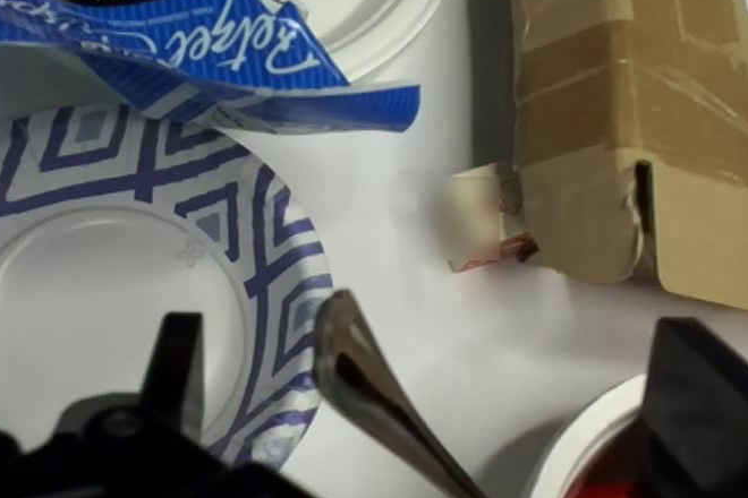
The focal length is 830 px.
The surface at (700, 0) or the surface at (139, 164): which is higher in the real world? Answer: the surface at (700, 0)
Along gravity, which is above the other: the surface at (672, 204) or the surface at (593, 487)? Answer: the surface at (672, 204)
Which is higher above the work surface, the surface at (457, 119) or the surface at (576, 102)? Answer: the surface at (576, 102)
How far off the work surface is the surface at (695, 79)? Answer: approximately 7.0 cm
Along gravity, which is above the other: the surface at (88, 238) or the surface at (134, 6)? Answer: the surface at (134, 6)
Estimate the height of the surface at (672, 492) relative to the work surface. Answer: approximately 6.2 cm
